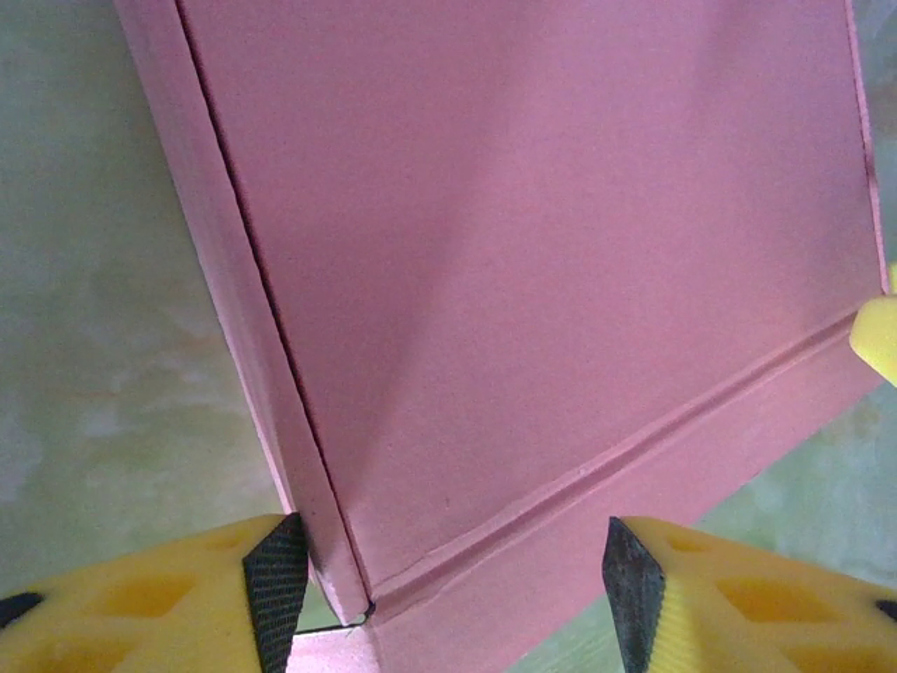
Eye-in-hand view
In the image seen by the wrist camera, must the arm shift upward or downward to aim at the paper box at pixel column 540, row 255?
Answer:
Up
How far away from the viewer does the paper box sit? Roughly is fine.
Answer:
11 cm
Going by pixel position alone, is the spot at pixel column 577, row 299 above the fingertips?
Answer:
Yes
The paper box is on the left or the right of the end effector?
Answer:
Right
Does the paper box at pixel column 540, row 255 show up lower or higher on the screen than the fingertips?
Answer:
Higher
